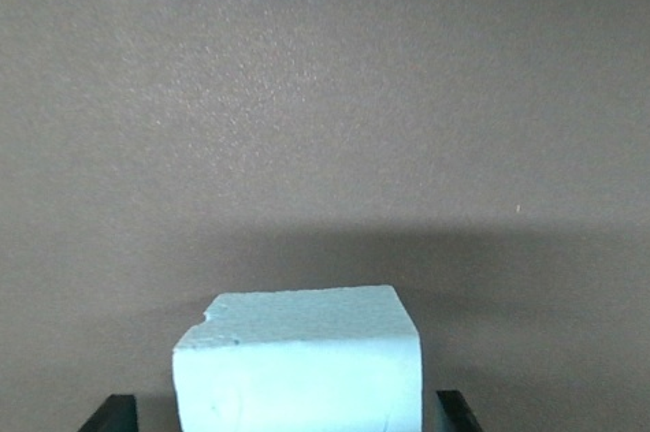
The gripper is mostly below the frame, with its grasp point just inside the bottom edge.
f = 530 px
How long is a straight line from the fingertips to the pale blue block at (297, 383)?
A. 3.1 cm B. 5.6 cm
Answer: B
